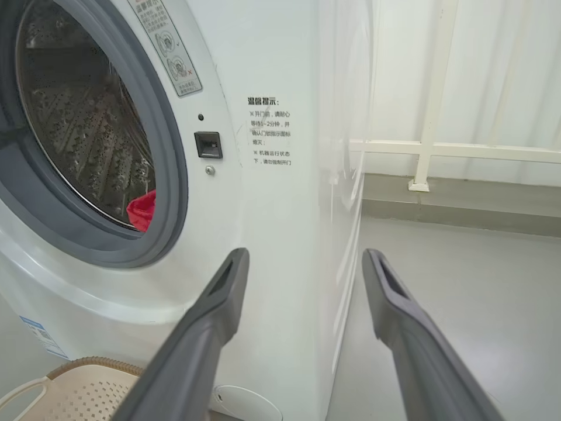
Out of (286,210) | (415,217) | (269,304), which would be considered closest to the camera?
(286,210)

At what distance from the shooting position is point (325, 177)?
0.725 ft

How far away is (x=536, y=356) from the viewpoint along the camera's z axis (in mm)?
491

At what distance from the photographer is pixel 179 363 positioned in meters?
0.062

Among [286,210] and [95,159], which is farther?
[95,159]

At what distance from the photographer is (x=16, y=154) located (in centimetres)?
39.7

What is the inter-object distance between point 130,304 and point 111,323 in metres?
0.043

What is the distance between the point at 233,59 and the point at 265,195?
0.095m

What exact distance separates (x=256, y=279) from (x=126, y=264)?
0.194 metres

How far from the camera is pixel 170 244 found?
0.323 meters

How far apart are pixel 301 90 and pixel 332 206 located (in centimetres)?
11.6

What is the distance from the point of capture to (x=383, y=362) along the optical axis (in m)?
0.520

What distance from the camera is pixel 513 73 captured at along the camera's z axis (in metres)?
0.763

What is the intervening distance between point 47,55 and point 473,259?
3.263 feet

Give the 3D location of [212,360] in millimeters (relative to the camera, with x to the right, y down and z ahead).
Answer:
(-17, 38, 73)

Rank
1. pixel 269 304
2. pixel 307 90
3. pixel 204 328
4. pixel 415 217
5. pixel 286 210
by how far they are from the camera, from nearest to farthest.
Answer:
pixel 204 328 < pixel 307 90 < pixel 286 210 < pixel 269 304 < pixel 415 217

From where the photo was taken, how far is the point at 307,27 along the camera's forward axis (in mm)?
161

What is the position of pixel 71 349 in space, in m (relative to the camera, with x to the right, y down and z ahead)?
(-0.376, 0.251, 0.519)

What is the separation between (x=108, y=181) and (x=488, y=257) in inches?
37.03

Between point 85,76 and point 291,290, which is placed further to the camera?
point 85,76

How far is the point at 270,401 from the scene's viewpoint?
369 mm

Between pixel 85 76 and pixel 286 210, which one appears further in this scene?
pixel 85 76

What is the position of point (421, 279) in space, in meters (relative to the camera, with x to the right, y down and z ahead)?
(0.353, 0.174, 0.696)
